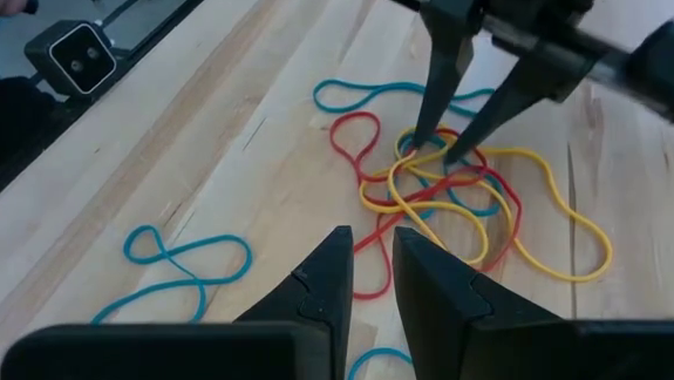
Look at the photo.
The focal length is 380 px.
<question>What's the range from the camera to the spot at pixel (x=102, y=68)? No need to be exact. Reply in plain English.</question>
<answer>The distance between the lens and the spot at pixel (x=102, y=68) is 317 mm.</answer>
<question>Which sits in front relative to the camera, the spot at pixel (x=597, y=156) or the spot at pixel (x=250, y=110)? Reply in plain English.</question>
<answer>Looking at the spot at pixel (x=597, y=156) and the spot at pixel (x=250, y=110), the camera sits closer to the spot at pixel (x=597, y=156).</answer>
<question>distance from camera to the spot at pixel (x=356, y=236)? No need to be exact. Reply in plain English.</question>
<answer>From where the picture was taken, the spot at pixel (x=356, y=236) is about 219 mm away.</answer>
<question>Tell me how far into the scene the spot at pixel (x=387, y=239) sits, measured from the camera. No need to be exact. Reply in plain English.</question>
<answer>From the viewpoint of this photo, the spot at pixel (x=387, y=239) is 215 mm away.</answer>
